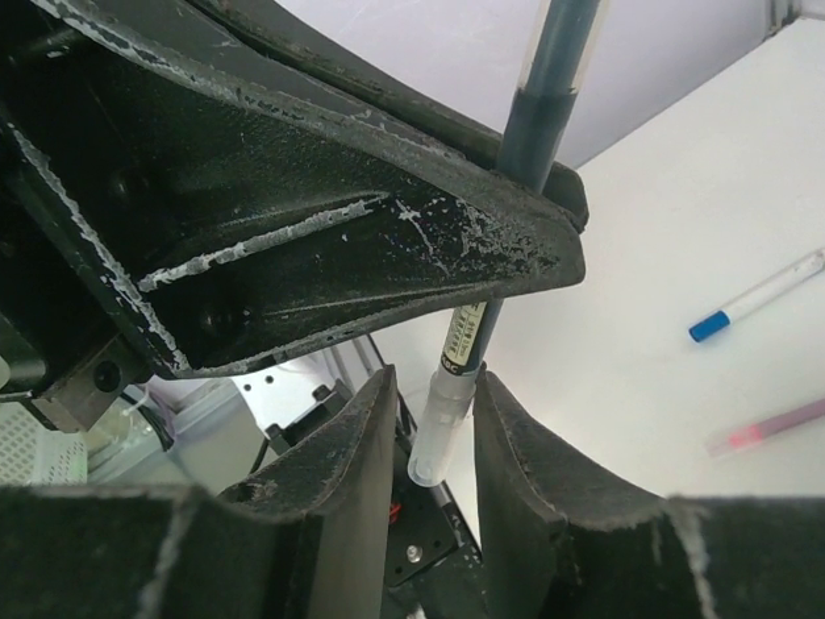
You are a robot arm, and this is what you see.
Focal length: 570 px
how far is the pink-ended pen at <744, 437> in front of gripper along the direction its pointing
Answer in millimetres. 121 mm
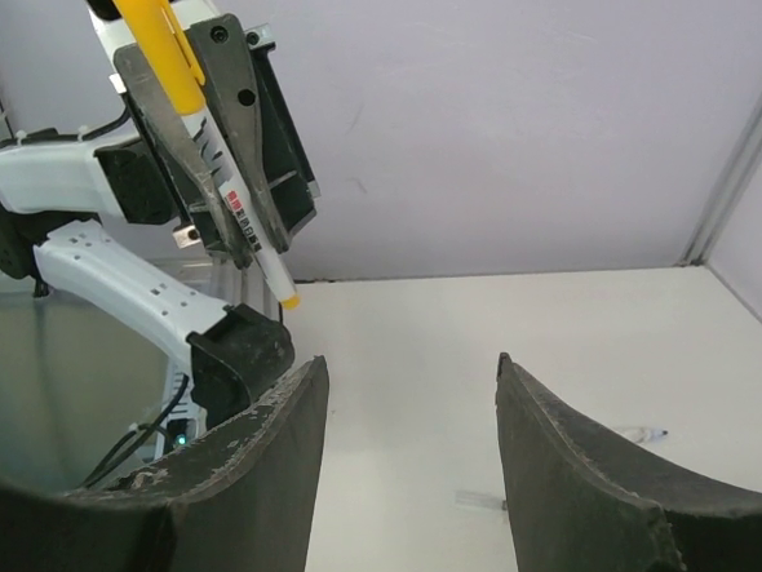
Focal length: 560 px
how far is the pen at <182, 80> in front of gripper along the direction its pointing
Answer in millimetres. 99 mm
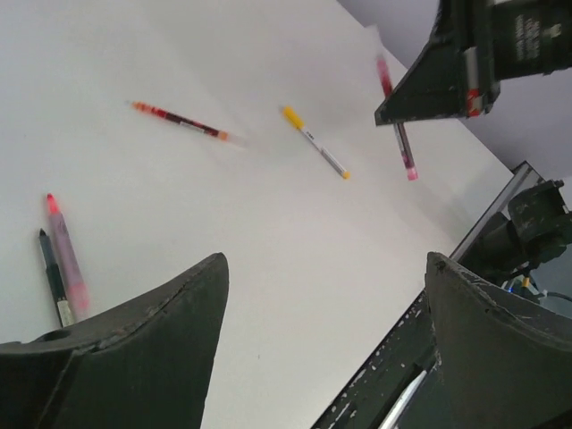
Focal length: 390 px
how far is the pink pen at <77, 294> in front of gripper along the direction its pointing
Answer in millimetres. 79 mm
